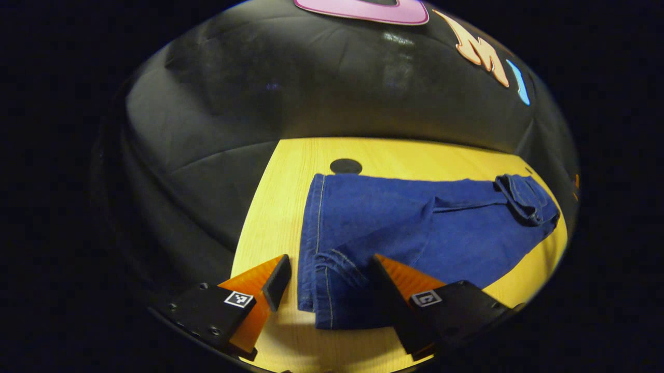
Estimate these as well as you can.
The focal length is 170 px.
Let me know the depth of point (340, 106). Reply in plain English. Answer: Maybe 12.0 inches.
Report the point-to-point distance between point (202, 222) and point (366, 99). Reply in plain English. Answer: Estimated: 24.1 inches.
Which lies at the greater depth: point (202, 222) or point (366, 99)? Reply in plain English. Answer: Point (202, 222) is further.
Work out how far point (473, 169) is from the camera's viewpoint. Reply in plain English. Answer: The depth is 12.0 inches.
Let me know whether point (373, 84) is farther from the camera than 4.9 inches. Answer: yes
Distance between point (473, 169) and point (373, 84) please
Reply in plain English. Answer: Roughly 13.1 inches.
